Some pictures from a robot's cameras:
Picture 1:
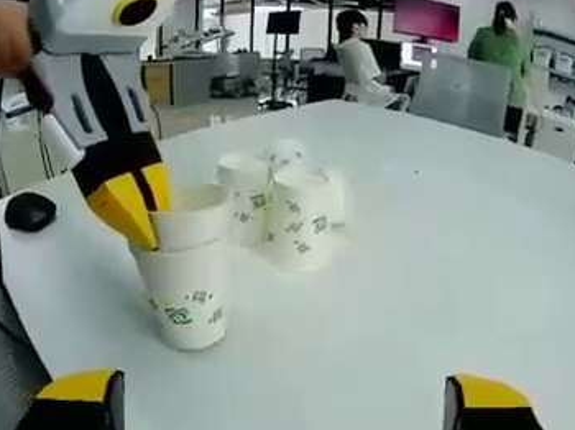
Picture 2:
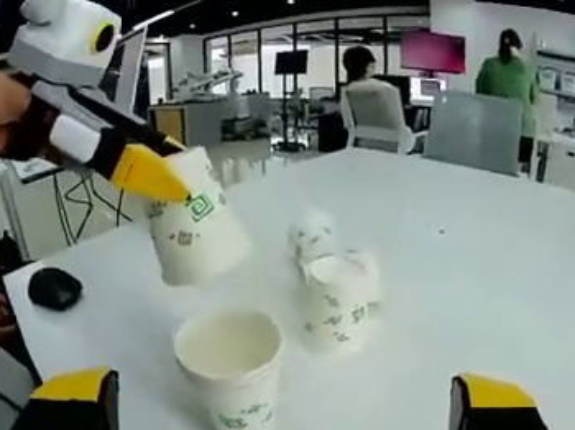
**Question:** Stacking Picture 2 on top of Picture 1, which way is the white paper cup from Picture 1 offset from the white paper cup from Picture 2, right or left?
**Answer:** left

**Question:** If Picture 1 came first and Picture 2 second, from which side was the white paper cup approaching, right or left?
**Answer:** left

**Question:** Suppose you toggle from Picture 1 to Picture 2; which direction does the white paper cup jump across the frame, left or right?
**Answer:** right

